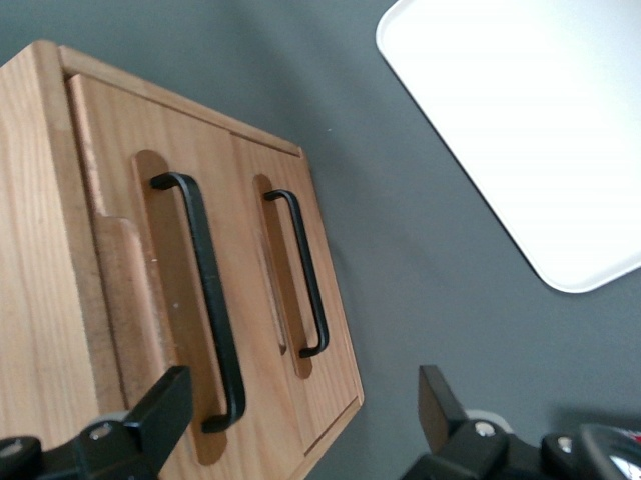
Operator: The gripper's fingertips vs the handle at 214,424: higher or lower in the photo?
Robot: higher
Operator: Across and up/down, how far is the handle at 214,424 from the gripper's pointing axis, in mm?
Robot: left 60, down 72
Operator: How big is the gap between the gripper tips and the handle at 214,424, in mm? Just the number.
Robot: 120
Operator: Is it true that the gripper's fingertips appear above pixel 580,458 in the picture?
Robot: yes
